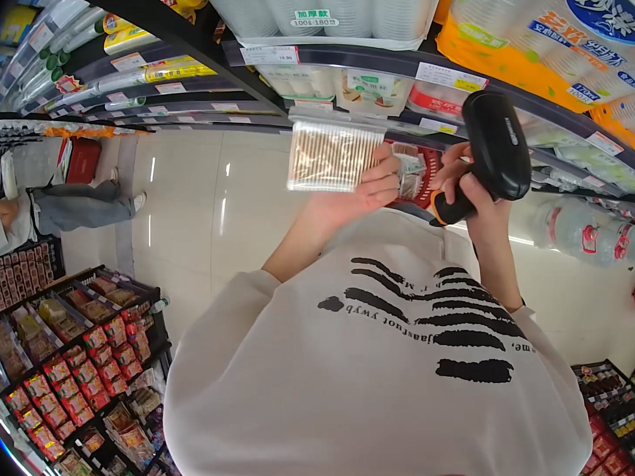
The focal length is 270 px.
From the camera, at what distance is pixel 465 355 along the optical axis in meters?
0.201

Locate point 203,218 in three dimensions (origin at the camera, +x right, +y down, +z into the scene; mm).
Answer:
(-672, -108, 1476)

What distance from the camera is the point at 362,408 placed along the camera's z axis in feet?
0.538

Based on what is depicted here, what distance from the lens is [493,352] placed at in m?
0.188

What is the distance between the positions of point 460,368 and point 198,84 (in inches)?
28.68

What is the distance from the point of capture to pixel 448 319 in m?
0.237

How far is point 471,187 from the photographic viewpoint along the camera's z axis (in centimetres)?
20.5

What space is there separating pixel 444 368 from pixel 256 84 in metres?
0.588

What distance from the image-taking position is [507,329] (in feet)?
0.677

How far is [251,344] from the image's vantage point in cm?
21.9

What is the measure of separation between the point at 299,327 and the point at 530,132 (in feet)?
2.043

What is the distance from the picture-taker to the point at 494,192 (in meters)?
0.195

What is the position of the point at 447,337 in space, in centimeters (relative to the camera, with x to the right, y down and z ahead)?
(12.2, 9.8, 22.5)

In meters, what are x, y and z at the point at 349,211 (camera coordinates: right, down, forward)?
(0.040, -0.033, 0.334)

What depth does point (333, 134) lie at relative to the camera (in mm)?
271

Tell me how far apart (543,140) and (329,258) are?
565 millimetres

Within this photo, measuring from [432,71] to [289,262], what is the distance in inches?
13.03

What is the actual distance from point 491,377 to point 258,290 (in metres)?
0.292
